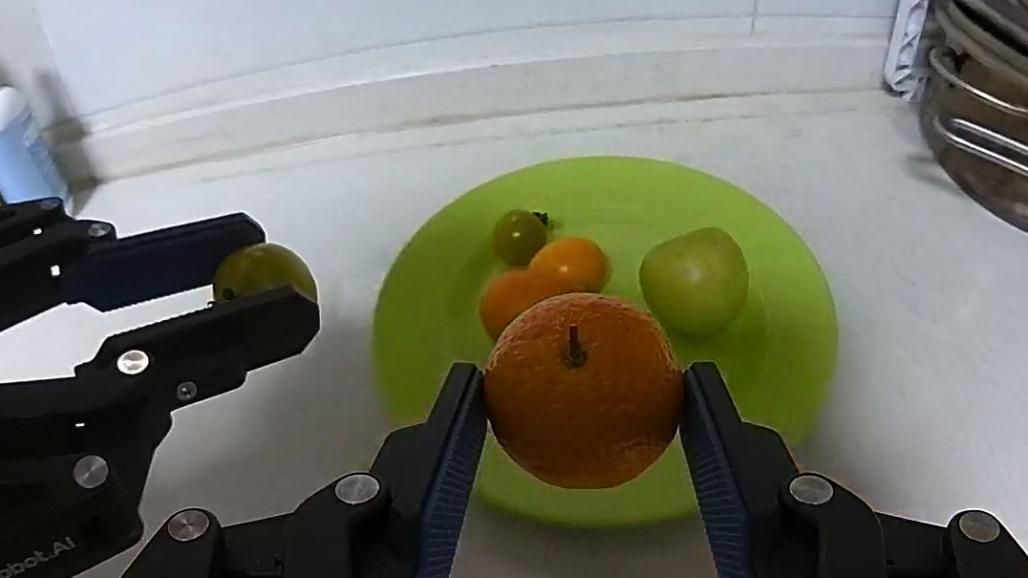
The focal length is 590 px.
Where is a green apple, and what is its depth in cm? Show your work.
Position in the image: (694, 279)
Edge pixels: (679, 236), (714, 334)
Size in pixels = sqrt((714 - 679)^2 + (334 - 236)^2) = 104 px
Real size: about 4.7 cm
Depth = focal length * real size / size in pixels = 590 * 4.7 / 104 = 26.7 cm
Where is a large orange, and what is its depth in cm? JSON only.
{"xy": [582, 378], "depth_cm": 10.1}
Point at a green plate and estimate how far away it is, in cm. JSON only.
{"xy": [773, 356], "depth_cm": 25.4}
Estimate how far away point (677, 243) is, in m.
0.260
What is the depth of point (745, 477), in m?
0.079
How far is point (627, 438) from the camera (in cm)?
10.1
